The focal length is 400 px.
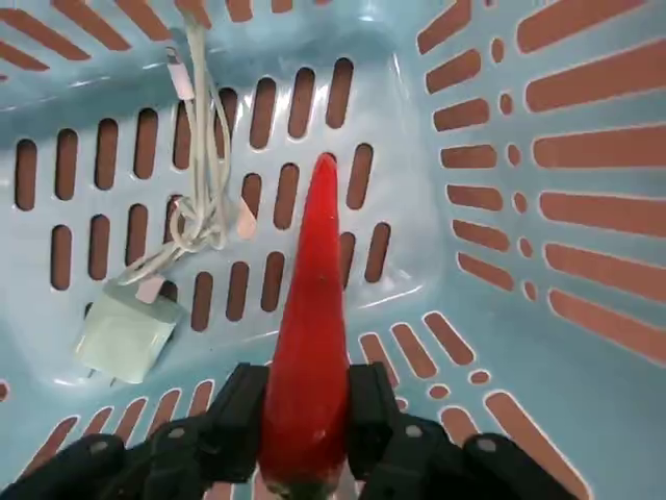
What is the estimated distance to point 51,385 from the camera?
0.23 m

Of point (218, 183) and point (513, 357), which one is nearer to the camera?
point (513, 357)

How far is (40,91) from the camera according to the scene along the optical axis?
0.20m

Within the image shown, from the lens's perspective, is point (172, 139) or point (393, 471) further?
point (172, 139)

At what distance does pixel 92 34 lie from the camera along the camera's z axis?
0.17 metres

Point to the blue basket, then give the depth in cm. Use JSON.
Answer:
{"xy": [540, 240], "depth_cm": 15.7}

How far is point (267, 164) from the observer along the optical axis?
0.747ft

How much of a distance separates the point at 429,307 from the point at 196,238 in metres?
0.14

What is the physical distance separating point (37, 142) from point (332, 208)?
0.528 feet

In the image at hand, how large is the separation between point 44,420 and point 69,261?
0.287 ft

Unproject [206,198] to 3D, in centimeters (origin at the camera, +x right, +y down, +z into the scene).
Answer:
(-7.2, -3.1, 22.2)

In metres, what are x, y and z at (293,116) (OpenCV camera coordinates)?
(-0.024, -0.077, 0.224)

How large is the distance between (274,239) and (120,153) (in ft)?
0.31

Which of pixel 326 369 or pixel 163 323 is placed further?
pixel 163 323

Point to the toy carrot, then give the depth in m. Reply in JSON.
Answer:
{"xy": [311, 332], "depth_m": 0.130}

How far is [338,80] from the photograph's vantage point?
0.22 metres

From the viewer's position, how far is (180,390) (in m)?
0.23

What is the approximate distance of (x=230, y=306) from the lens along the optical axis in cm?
24.3

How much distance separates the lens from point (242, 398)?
0.11 m
